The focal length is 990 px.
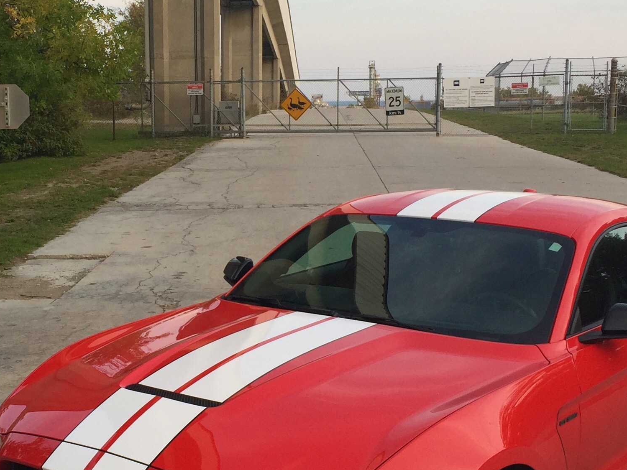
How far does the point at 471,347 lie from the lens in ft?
11.9

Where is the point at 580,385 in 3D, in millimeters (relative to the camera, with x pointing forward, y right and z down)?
(3615, 931, 532)

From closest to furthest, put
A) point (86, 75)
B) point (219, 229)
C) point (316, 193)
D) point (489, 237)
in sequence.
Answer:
point (489, 237) < point (219, 229) < point (316, 193) < point (86, 75)

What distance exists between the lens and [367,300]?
4067 mm

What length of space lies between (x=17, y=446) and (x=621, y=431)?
2.25m

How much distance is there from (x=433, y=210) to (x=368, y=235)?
31 centimetres

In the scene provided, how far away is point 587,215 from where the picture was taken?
14.5ft

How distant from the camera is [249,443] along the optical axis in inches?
113

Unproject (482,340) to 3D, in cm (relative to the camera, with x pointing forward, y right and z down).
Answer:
(370, 61, 39)

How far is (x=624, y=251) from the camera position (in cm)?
442

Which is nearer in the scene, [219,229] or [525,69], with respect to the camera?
[219,229]

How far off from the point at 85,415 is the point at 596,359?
6.15 feet

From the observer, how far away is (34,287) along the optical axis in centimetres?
938

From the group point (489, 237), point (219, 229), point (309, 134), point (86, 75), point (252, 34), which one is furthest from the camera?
point (252, 34)

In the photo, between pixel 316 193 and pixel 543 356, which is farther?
pixel 316 193

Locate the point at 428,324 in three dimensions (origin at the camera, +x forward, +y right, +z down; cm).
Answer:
(385, 43, 34)

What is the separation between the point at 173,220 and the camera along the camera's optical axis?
13693 mm

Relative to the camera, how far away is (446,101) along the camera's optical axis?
39736 mm

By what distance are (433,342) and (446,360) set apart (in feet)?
0.60

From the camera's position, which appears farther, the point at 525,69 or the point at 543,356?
the point at 525,69

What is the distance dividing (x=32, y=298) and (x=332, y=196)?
7370 mm

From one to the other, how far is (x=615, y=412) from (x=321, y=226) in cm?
150

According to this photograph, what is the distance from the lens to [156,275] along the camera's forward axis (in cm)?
997
